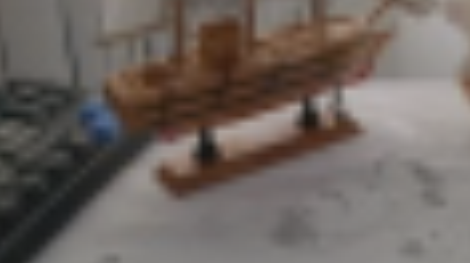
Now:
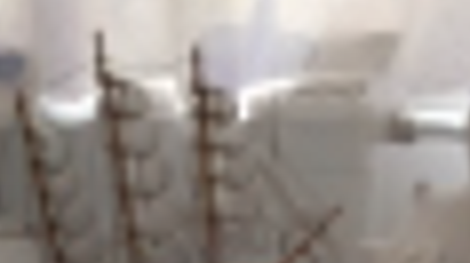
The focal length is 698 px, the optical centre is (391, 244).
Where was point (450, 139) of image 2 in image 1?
out of view
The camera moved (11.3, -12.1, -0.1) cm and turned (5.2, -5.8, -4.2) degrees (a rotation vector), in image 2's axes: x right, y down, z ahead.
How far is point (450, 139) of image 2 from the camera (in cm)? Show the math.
In image 1: out of view, so can't triangulate
Depth: about 66.0 cm
